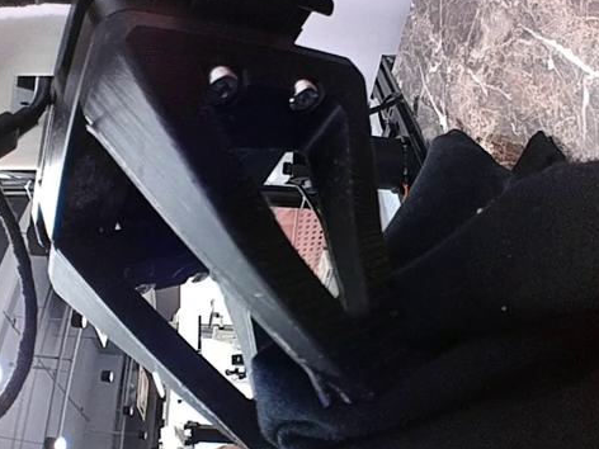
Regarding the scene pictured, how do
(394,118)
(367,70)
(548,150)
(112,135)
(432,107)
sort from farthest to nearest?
1. (367,70)
2. (394,118)
3. (432,107)
4. (548,150)
5. (112,135)

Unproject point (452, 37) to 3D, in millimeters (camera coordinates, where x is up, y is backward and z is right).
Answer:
(192, -397, 154)

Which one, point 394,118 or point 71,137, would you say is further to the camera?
point 394,118

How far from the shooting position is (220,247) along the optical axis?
0.238 ft

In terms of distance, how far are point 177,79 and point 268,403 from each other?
0.07 metres

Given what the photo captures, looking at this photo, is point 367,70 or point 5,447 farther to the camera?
point 5,447

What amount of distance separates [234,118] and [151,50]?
25mm

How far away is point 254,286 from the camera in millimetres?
73

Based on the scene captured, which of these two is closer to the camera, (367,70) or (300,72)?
(300,72)

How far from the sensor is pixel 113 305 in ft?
0.32

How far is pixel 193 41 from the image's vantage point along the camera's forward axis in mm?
78

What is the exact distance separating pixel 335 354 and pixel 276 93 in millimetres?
56

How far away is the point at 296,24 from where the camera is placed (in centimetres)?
10.8

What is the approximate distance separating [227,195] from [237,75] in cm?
2.8

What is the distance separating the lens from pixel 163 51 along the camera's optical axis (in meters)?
0.07

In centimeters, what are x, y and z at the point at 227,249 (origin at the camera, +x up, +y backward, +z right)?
(-0.4, -7.2, -1.2)

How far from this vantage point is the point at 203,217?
72 mm

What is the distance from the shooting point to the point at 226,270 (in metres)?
0.07

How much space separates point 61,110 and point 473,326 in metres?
0.11

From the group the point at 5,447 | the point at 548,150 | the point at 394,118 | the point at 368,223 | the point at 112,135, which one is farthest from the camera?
the point at 5,447

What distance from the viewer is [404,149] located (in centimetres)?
47.9

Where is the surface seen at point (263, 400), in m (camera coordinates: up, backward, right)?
(-0.036, -0.084, -0.008)

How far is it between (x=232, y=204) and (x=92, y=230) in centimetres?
5.5
